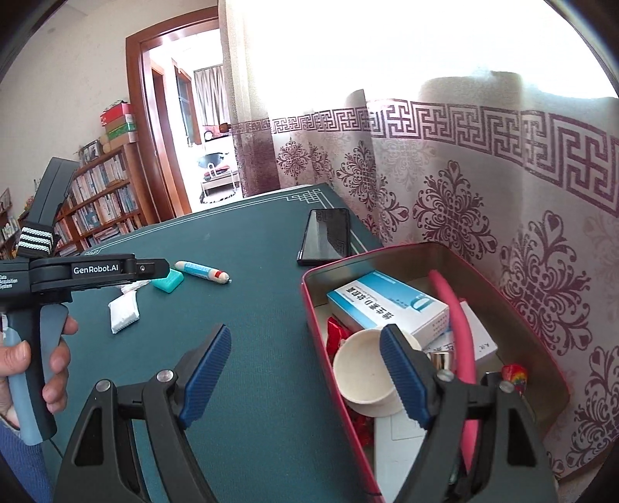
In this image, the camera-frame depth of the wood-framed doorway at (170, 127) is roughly 212.4 cm.
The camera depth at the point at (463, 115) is 17.5 cm.
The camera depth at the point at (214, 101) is 385.4 cm.
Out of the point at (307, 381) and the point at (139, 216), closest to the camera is the point at (307, 381).
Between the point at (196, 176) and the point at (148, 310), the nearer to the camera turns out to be the point at (148, 310).
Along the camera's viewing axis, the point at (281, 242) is 40.3 cm out.
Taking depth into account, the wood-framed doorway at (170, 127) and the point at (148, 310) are 281.4 cm apart.
